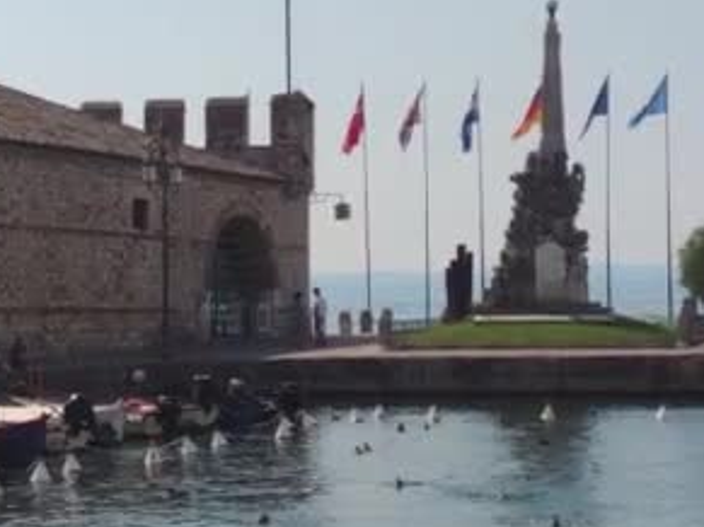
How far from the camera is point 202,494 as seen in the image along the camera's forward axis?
2883 centimetres

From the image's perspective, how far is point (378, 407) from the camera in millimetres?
44913

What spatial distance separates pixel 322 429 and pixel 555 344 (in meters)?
13.6

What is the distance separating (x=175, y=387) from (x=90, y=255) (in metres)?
9.99

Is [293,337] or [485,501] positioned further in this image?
[293,337]

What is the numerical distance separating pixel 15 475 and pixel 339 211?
3660 cm

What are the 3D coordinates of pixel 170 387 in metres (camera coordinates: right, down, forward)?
(-4.03, 2.77, 42.88)

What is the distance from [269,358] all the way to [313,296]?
17877 millimetres

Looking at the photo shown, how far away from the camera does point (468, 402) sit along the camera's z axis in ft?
158

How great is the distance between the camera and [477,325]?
2199 inches

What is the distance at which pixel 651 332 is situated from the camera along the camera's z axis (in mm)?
54319

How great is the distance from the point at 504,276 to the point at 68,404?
25.6m

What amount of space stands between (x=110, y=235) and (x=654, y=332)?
50.7ft

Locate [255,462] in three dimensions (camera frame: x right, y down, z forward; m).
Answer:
(-1.69, 3.48, 33.65)

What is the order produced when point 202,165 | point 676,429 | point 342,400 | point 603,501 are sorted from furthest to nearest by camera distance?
point 202,165 → point 342,400 → point 676,429 → point 603,501

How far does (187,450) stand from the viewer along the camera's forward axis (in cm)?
3453

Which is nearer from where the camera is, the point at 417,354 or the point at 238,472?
the point at 238,472

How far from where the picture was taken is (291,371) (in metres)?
49.1

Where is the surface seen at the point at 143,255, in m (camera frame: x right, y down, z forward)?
(-5.85, -0.24, 54.15)

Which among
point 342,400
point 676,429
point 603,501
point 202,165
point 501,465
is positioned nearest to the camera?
point 603,501

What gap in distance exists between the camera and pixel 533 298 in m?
57.8

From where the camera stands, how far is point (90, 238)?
5119cm

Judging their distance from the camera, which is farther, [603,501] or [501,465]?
[501,465]
